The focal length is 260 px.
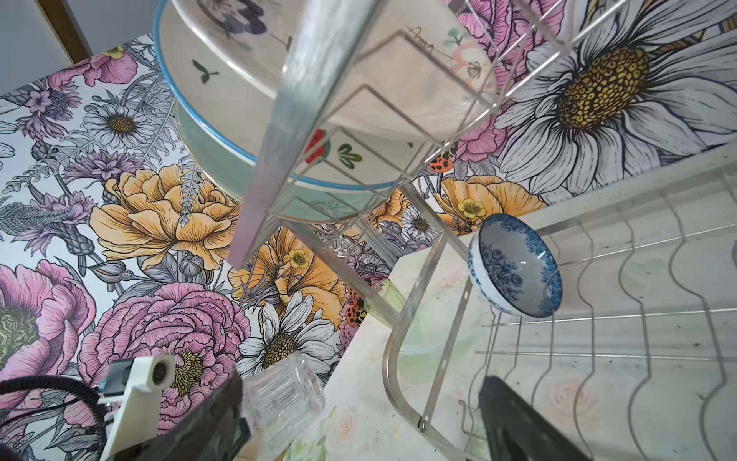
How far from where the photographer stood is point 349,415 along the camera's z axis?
51.3 centimetres

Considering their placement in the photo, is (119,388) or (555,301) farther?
(555,301)

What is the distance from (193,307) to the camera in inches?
24.82

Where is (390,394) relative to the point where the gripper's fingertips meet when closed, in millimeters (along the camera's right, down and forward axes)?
(32, 96, 175)

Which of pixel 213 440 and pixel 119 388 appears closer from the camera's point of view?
pixel 213 440

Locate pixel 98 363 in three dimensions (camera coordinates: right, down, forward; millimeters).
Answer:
(-547, 230, 535)

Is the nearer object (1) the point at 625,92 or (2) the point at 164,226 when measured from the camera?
(1) the point at 625,92

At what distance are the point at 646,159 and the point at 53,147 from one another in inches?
44.31

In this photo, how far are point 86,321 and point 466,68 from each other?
2.590ft

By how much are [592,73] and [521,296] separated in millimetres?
302

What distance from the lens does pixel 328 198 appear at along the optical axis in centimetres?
16.9

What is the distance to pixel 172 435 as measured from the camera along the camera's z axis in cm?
6.6

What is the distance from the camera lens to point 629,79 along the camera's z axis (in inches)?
13.19

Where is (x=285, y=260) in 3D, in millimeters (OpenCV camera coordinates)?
(-223, 46, 755)

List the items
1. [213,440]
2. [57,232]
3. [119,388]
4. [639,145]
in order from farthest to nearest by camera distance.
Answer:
[57,232]
[639,145]
[119,388]
[213,440]

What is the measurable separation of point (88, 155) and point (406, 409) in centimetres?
83.8

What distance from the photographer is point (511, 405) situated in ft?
0.245

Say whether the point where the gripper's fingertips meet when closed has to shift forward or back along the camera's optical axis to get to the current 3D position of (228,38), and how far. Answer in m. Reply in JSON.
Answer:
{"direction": "forward", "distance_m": 0.029}

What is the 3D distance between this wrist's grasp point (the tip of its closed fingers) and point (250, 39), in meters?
0.166

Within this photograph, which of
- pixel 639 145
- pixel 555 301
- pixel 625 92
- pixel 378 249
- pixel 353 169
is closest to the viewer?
pixel 353 169

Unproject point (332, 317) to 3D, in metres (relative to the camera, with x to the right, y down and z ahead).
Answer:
(-0.086, 0.209, 0.787)

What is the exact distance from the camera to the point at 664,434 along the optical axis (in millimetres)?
200

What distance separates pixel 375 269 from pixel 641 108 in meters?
0.687

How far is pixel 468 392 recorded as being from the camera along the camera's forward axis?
34.8 centimetres

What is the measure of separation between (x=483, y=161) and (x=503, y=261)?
25.7 cm

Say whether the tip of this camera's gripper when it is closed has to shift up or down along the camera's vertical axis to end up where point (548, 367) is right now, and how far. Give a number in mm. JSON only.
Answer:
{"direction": "down", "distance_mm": 79}

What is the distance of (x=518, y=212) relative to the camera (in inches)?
21.85
